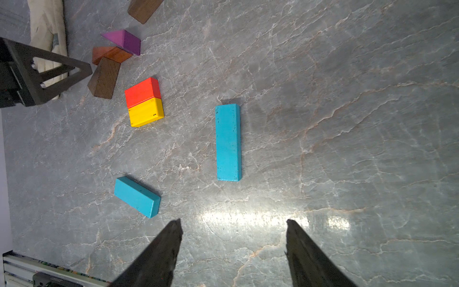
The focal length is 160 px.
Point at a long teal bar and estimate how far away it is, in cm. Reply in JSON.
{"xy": [228, 141], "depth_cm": 20.3}
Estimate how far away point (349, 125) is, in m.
0.171
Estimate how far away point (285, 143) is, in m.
0.193
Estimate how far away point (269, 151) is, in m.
0.199
